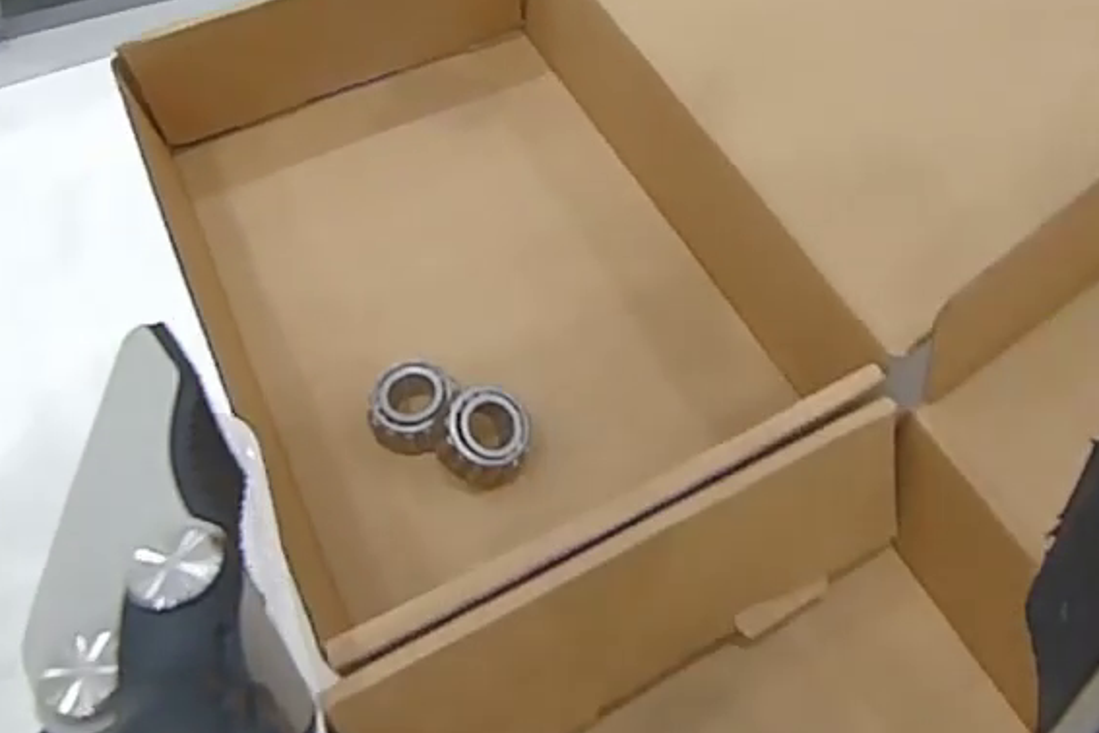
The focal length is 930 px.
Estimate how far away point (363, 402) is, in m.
0.386
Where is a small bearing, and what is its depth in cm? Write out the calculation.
Pixel: (489, 423)
Edges: (478, 488), (492, 386)
Size in pixels = √((492 − 478)² + (488 − 386)²) = 103 px
Physical size ≈ 3.9 cm
Distance from the camera = focal length × physical size / size in pixels = 930 × 3.9 / 103 = 35.2 cm
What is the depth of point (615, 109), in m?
0.452
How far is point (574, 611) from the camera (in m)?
0.283
